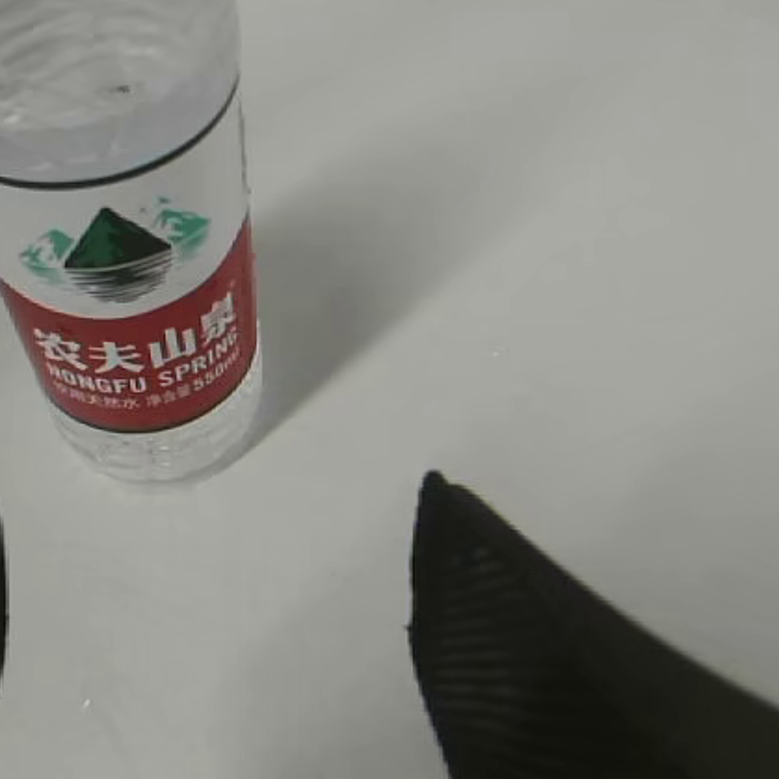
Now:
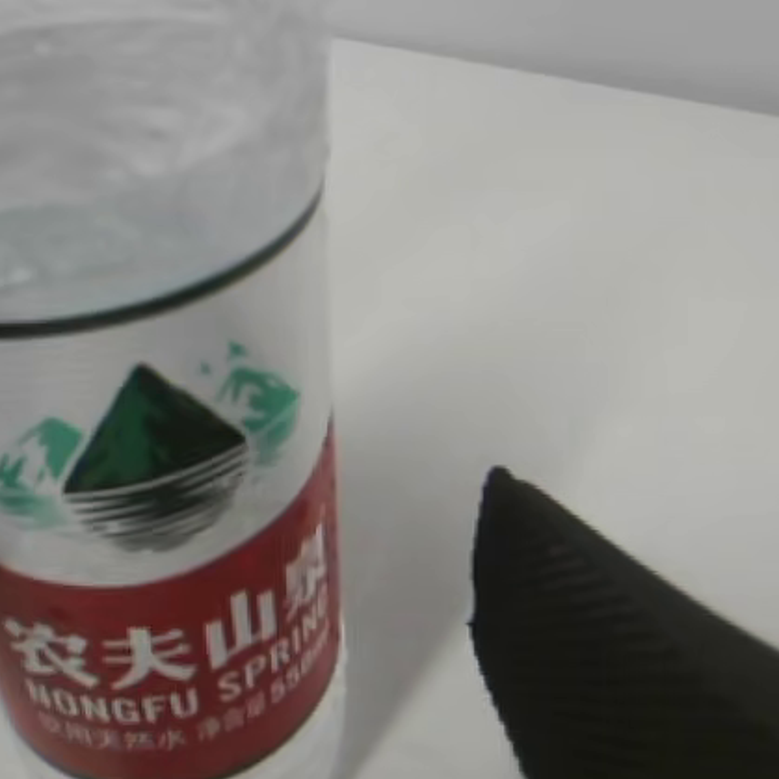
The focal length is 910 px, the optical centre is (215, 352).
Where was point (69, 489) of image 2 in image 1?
[67, 266]
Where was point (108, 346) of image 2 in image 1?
[87, 197]
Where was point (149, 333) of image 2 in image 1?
[111, 192]
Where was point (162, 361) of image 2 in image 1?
[118, 206]
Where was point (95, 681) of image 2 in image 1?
[85, 367]
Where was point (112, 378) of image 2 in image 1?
[89, 213]
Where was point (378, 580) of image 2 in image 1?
[305, 320]
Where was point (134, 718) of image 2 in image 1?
[108, 389]
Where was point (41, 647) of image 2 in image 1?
[54, 346]
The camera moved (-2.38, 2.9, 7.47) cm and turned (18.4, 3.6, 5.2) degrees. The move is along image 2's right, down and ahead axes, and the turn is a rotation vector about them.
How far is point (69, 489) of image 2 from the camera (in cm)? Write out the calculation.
Same point in image 1: (67, 266)
Lens distortion: small
Corrected for the turn = (67, 266) rotated by (-18.4, -3.6, -5.2) degrees = (9, 580)
Shift in y = 580 - 489 = 91 px
Pixels from centre = 580 - 352 = 228 px
Depth = (focal length * move down - pixels from centre * move ahead) / shift = (910 * 2.9 - 228 * 7.47) / 91 = (2639 - 1703.16) / 91 = 935.84 / 91 = 10.3 cm
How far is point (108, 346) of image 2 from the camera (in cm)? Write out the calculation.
Same point in image 1: (87, 197)
Lens distortion: small
Corrected for the turn = (87, 197) rotated by (-18.4, -3.6, -5.2) degrees = (27, 507)
Shift in y = 507 - 346 = 161 px
Pixels from centre = 507 - 352 = 155 px
Depth = (focal length * move down - pixels from centre * move ahead) / shift = (910 * 2.9 - 155 * 7.47) / 161 = (2639 - 1157.85) / 161 = 1481.15 / 161 = 9.2 cm
